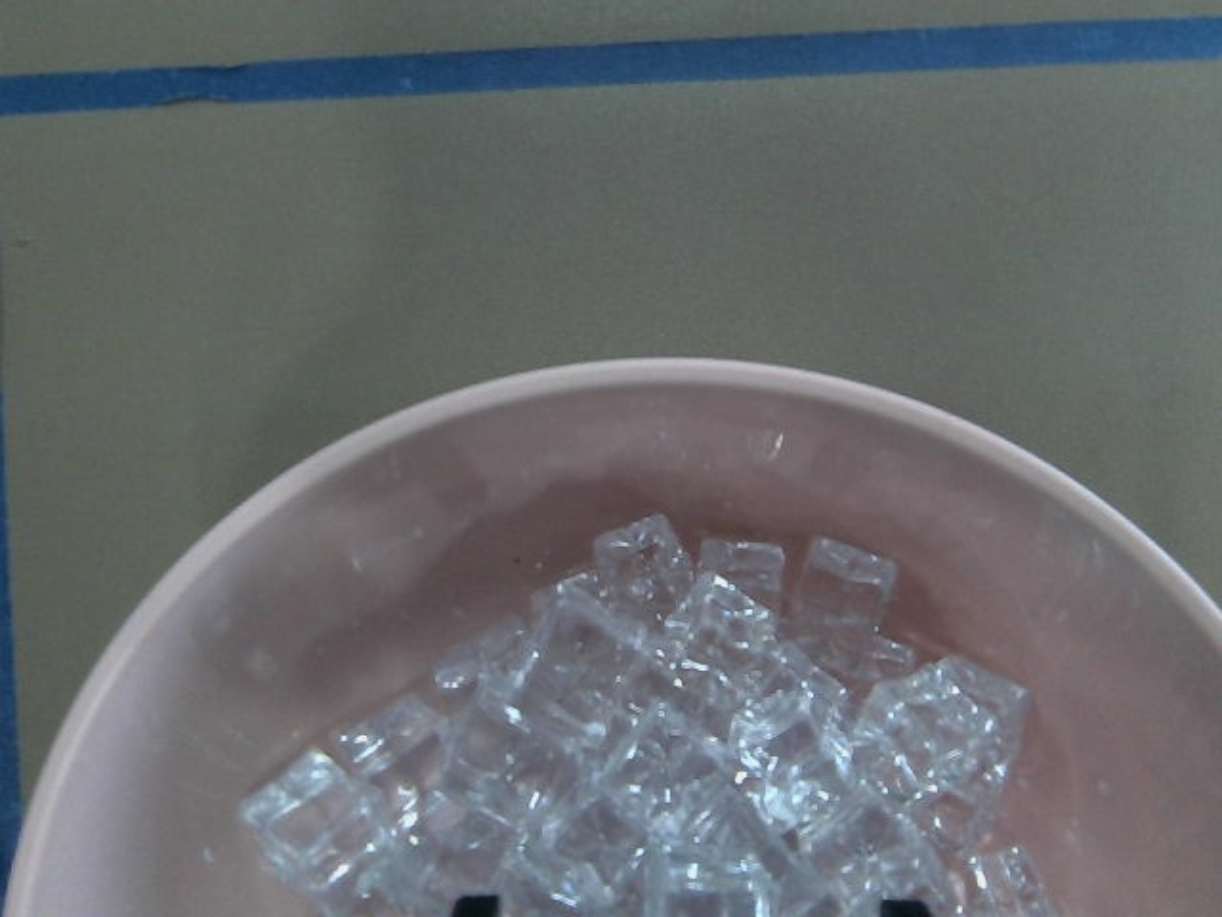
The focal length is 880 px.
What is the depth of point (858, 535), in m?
0.178
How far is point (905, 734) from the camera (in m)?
0.175
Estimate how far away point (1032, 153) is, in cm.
21.7
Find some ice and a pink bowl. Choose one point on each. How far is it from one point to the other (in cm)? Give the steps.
Ice: at (753, 564), depth ~ 19.0 cm
Pink bowl: at (405, 535), depth ~ 16.8 cm
Difference in the image plane ~ 7.0 cm
Depth difference = 19.0 - 16.8 = 2.2 cm
Total distance = sqrt(difference in the image plane**2 + depth difference**2) = sqrt(7.0**2 + 2.2**2) = 7.3 cm
